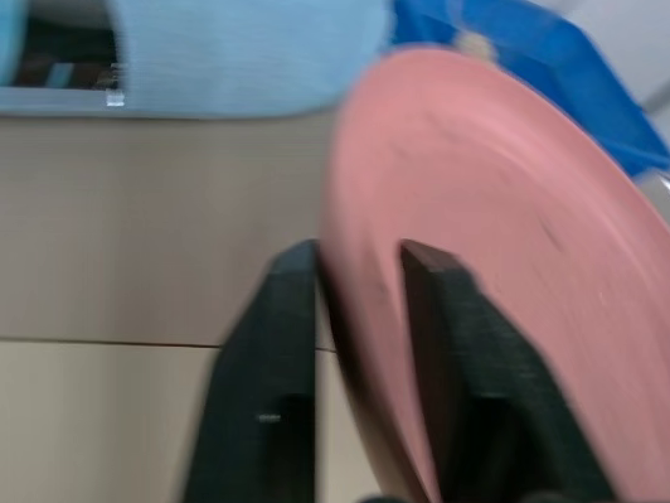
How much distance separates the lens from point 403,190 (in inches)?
6.07

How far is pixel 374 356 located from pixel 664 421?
0.145 m

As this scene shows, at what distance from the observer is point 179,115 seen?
24.5 cm

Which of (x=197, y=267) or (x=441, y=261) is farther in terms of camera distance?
(x=197, y=267)

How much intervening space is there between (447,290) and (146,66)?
194 mm

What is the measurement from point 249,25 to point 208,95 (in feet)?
0.140

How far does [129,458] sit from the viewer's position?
168 millimetres

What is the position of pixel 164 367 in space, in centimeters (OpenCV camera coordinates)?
(-6.6, 4.5, 19.0)

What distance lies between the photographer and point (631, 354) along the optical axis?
186 millimetres

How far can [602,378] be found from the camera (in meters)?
0.171

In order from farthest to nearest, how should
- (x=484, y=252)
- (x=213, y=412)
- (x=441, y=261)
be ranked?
1. (x=484, y=252)
2. (x=441, y=261)
3. (x=213, y=412)

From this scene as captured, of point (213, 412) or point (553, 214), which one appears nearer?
point (213, 412)

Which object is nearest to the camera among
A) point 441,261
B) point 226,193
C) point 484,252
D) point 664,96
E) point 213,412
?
point 213,412

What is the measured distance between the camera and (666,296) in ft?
0.681

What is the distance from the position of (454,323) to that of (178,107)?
21.0cm

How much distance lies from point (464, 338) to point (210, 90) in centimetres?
21.1

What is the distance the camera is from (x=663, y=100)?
0.972m

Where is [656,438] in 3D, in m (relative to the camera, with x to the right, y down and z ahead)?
(0.107, 0.062, 0.168)

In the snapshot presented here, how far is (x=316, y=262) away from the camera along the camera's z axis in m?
0.089

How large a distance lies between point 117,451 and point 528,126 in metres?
0.202

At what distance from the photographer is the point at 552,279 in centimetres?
18.0

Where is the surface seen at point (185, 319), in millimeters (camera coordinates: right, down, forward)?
(-62, 28, 204)

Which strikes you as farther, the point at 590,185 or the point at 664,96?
the point at 664,96
